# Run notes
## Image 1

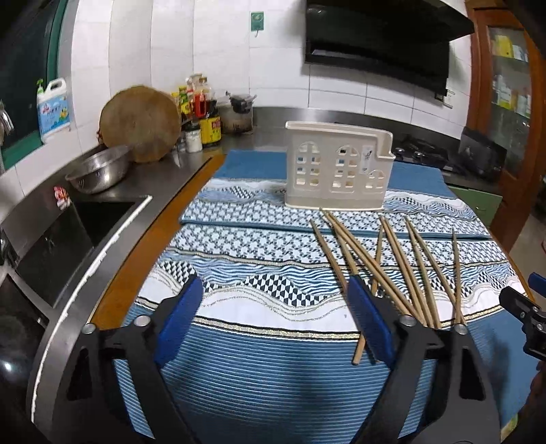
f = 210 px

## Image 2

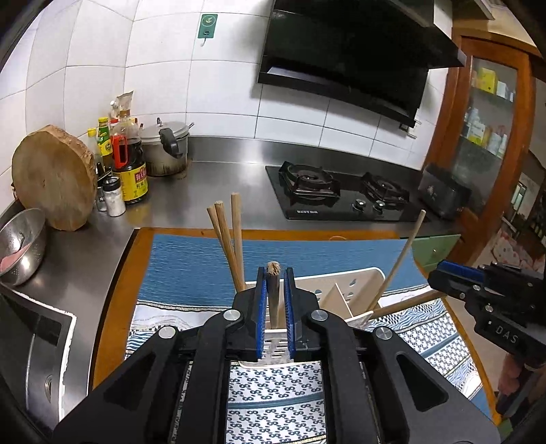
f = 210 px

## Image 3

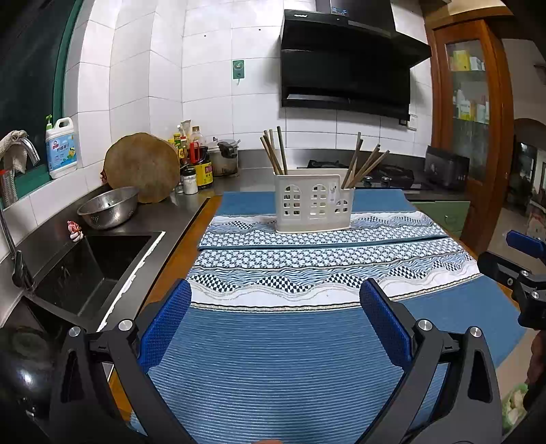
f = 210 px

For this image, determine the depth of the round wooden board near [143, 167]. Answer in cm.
71.7cm

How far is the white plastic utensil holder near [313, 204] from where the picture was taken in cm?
48.2cm

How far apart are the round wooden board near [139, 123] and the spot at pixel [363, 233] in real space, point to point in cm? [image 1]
77.0cm

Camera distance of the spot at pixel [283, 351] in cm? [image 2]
22.0cm

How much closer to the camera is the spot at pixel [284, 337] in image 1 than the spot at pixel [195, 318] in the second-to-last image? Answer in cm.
11.3cm

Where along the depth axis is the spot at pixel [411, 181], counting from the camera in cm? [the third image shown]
101.7cm

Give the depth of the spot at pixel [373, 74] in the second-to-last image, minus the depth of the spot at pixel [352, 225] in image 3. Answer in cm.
20.6cm

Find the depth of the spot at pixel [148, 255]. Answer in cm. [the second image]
39.7cm

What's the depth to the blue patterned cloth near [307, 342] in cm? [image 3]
25.0cm

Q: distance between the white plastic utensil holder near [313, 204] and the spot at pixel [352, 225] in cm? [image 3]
13.8cm

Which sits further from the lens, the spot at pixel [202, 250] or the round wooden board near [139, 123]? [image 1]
the round wooden board near [139, 123]

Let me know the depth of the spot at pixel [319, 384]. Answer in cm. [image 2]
23.9cm

